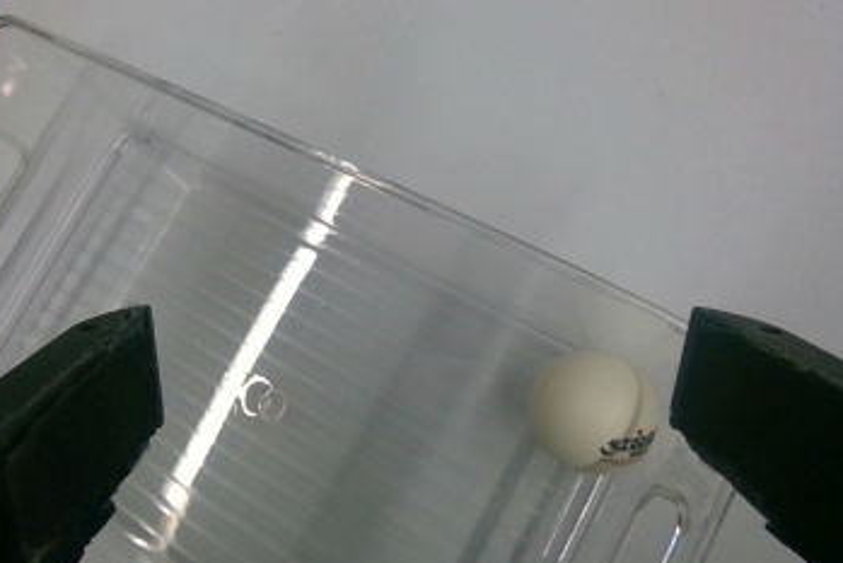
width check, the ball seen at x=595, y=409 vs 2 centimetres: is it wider yep
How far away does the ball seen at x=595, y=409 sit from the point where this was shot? about 15.9 centimetres
